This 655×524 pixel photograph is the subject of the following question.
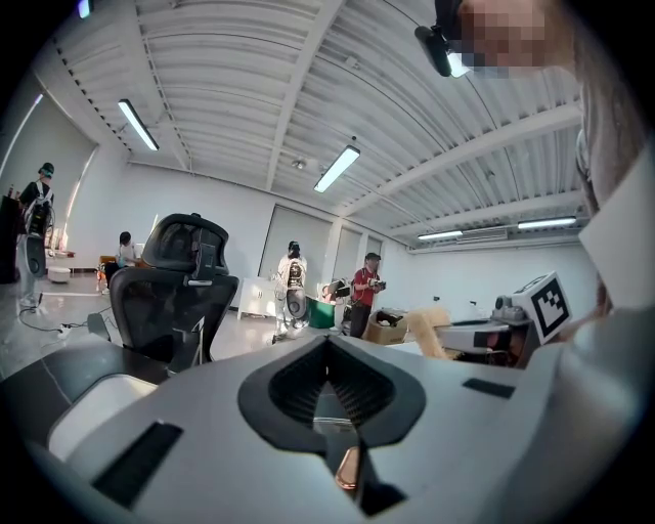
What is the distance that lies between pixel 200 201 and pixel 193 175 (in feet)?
2.12

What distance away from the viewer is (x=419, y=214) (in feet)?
10.50

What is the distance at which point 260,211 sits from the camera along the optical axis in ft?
10.34

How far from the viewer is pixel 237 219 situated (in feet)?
9.60

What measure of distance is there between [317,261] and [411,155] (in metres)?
2.92

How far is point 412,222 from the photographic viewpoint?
371.1 cm

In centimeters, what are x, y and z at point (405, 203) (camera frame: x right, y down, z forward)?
(167.9, -121.3, 290.4)

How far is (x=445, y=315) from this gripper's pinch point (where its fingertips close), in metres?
0.17

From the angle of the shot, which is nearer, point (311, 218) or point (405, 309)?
point (311, 218)

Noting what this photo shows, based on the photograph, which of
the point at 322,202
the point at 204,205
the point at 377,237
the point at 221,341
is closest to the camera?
the point at 221,341

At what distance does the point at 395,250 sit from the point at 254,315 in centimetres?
441.8

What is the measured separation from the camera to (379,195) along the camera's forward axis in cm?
255.7

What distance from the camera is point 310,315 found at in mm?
3078

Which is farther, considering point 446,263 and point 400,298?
point 400,298

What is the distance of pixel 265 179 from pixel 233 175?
0.70m

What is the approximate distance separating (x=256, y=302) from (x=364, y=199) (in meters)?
2.96

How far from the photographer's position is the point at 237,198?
114.74 inches

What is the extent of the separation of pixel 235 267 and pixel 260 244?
71.4cm

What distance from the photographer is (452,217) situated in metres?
2.77

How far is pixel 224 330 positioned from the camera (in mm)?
1935

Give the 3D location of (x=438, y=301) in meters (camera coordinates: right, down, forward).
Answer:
(3.327, 1.196, 3.870)

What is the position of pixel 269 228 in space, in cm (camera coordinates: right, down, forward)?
(-125.3, -72.3, 330.1)

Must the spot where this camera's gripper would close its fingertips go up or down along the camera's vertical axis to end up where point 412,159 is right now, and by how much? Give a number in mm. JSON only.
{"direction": "up", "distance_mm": 1485}

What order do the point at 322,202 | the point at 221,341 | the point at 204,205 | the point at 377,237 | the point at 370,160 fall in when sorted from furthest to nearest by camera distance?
1. the point at 377,237
2. the point at 322,202
3. the point at 204,205
4. the point at 370,160
5. the point at 221,341

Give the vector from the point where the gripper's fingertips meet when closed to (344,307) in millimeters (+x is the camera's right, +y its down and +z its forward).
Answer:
(392, 943, 3079)

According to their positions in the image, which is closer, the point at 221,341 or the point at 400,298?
the point at 221,341

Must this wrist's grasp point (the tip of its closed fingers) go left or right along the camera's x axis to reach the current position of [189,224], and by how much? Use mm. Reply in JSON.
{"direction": "left", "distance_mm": 447}
